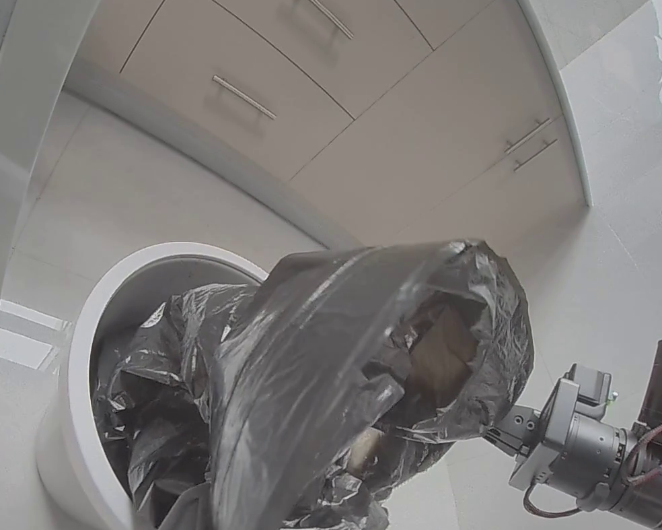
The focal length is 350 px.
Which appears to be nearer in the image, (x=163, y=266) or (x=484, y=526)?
(x=163, y=266)

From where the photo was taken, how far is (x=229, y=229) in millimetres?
763

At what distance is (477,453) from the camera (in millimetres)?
1013

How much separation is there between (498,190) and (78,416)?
111.6 centimetres

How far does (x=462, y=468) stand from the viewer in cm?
101.5

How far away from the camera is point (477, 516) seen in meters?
0.904

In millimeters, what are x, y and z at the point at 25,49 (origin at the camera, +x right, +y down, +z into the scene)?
(-86, -73, 71)

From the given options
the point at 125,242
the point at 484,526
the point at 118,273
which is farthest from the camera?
the point at 484,526

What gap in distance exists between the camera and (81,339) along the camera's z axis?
139mm

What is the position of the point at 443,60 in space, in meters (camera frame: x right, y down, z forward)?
(0.255, -0.424, 0.707)

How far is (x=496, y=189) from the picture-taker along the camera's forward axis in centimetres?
101.0

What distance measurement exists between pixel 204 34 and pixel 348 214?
1.888 ft

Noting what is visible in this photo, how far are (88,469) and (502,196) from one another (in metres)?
1.150

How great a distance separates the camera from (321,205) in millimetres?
942

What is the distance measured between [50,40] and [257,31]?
24.80 inches

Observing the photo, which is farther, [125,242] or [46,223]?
[125,242]

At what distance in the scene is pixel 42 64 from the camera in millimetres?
79

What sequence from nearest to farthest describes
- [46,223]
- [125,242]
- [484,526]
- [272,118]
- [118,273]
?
[118,273], [46,223], [125,242], [272,118], [484,526]

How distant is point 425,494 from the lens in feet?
2.808

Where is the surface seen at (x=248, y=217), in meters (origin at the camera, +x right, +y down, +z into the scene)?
(-0.203, -0.122, 0.864)

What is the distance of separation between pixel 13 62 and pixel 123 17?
0.626 meters

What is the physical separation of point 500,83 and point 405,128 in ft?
0.817

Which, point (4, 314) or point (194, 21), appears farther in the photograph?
point (194, 21)
